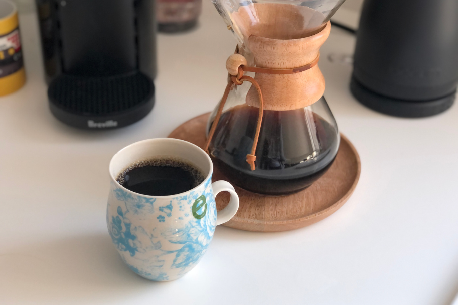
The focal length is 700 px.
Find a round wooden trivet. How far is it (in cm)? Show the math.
Location: (291, 204)
Opposite edges: (168, 137), (347, 199)
Apparent size = sqrt((347 - 168)**2 + (199 - 137)**2) = 189 px
Real size ~ 19.8 cm
Depth = focal length * real size / apparent size = 700 * 19.8 / 189 = 73.3 cm
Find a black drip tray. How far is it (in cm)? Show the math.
Location: (100, 100)
Opposite edges: (49, 101), (153, 98)
Apparent size = sqrt((153 - 49)**2 + (101 - 98)**2) = 104 px
Real size ~ 12.5 cm
Depth = focal length * real size / apparent size = 700 * 12.5 / 104 = 84.1 cm
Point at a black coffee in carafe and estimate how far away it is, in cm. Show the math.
Location: (275, 149)
Opposite edges: (210, 148), (337, 150)
Apparent size = sqrt((337 - 210)**2 + (150 - 148)**2) = 127 px
Real size ~ 12.7 cm
Depth = focal length * real size / apparent size = 700 * 12.7 / 127 = 70.0 cm
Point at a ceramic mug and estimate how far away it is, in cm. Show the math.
Location: (164, 217)
Opposite edges: (155, 280), (176, 140)
Apparent size = sqrt((176 - 155)**2 + (280 - 140)**2) = 142 px
Real size ~ 12.4 cm
Depth = focal length * real size / apparent size = 700 * 12.4 / 142 = 61.1 cm
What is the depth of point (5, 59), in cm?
87.4
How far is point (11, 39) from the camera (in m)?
0.867
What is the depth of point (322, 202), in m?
0.735
